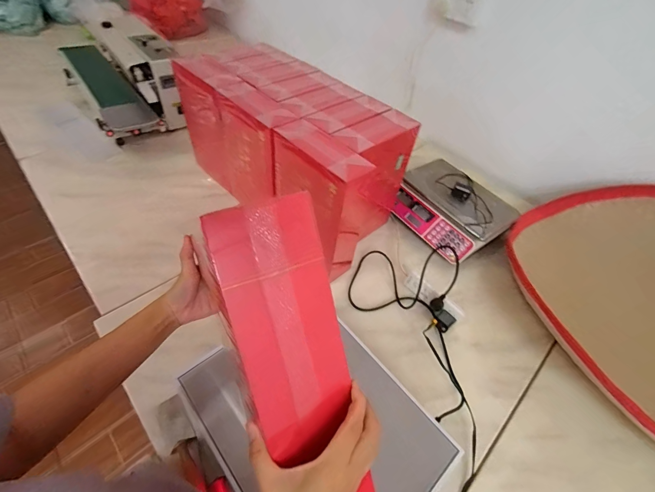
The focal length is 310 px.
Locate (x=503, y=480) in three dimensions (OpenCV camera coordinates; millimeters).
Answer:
(347, 462, 619)

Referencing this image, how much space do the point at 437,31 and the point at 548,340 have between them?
1.202 meters

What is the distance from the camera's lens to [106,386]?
0.399 metres

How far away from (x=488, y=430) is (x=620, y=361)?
674mm

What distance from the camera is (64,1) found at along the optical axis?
1.645 m

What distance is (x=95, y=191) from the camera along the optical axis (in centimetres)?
104.8

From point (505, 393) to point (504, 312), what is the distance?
239 mm

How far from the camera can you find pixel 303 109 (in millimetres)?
785

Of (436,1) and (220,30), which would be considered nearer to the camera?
(436,1)

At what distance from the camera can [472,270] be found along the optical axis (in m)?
0.963

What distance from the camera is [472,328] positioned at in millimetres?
840

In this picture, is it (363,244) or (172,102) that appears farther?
(172,102)

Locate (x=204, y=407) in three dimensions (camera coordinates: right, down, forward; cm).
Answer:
(-20.7, 27.1, 52.7)

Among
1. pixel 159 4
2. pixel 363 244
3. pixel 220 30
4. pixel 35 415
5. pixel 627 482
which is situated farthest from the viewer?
pixel 220 30

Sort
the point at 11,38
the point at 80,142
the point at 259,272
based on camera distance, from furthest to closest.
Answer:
the point at 11,38 → the point at 80,142 → the point at 259,272

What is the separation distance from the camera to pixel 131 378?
682 millimetres

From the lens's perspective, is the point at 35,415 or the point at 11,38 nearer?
the point at 35,415

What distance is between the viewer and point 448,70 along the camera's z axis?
1373 mm

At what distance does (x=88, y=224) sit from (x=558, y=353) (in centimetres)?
138.2

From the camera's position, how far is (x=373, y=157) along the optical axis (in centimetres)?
76.4

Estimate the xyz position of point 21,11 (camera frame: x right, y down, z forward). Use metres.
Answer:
(-1.547, -1.184, 1.591)

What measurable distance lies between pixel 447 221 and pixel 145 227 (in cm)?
91.3

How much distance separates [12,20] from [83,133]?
3.598 feet
